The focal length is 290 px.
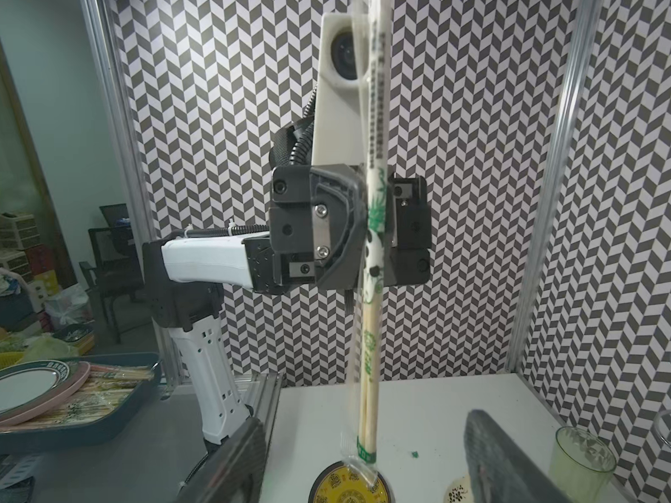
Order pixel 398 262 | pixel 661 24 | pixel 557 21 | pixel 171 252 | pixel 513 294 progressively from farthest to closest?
pixel 513 294 > pixel 557 21 > pixel 661 24 > pixel 171 252 > pixel 398 262

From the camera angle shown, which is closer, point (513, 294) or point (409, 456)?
point (409, 456)

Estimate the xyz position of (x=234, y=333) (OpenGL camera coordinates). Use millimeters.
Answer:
(-272, -214, -781)

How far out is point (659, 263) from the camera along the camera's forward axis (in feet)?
1.502

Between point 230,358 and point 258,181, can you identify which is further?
point 230,358

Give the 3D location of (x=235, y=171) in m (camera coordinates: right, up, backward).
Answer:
(-0.228, 0.169, -0.677)

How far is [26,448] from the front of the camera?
0.590m

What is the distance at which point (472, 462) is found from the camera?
0.261 feet

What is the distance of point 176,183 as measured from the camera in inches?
26.75

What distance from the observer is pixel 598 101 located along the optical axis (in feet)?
1.882

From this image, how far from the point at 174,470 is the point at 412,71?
3.024ft

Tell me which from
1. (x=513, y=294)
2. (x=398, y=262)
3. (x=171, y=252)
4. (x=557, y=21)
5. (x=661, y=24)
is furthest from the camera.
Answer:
(x=513, y=294)

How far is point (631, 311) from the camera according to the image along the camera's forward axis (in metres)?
0.500

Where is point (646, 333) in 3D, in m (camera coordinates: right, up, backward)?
(0.553, -0.135, -0.473)

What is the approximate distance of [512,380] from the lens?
2.739ft

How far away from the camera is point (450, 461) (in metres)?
0.589

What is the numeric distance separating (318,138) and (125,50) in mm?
673

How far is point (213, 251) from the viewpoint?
1.094 feet

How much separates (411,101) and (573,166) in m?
0.393

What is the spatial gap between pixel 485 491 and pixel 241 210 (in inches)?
27.45

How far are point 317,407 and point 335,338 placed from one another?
0.559ft

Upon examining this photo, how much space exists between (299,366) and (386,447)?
307 millimetres
